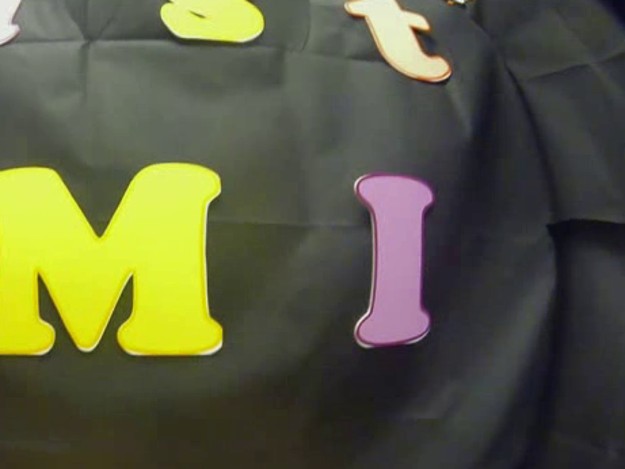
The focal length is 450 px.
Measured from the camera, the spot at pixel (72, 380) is 20.7 inches away.
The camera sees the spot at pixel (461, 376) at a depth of 30.7 inches.
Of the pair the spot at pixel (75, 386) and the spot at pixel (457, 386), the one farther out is the spot at pixel (457, 386).
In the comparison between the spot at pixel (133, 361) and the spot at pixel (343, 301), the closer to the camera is the spot at pixel (133, 361).
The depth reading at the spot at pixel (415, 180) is 30.8 inches.
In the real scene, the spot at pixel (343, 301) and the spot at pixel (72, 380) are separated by 17.6 inches, point to point.
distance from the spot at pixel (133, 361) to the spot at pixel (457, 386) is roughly 24.1 inches
